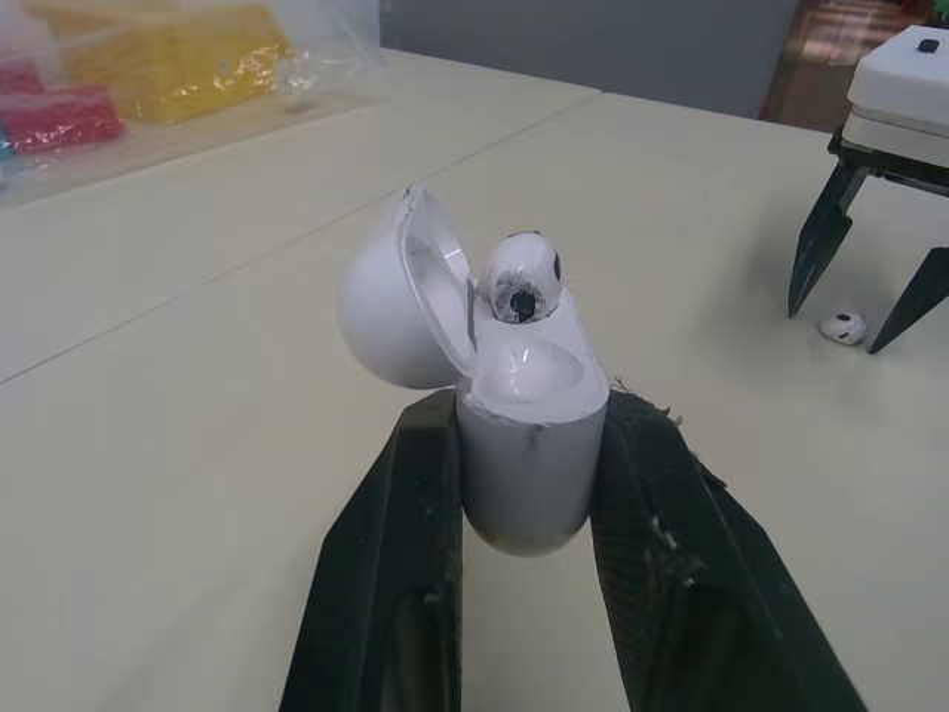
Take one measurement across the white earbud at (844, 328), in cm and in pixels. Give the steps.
Actual size ≈ 2.2 cm
Endpoints: (820, 328), (865, 328)
Size in pixels = 865 - 820 = 45 px
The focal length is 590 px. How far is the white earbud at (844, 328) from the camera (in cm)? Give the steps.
Distance from the camera = focal length × actual size / size in pixels = 590 × 2.2 / 45 = 28.8 cm
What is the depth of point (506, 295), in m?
0.085
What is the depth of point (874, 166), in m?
0.235
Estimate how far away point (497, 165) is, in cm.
43.7
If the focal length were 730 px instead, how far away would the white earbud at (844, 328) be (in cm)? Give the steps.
Distance from the camera = focal length × actual size / size in pixels = 730 × 2.2 / 45 = 35.7 cm
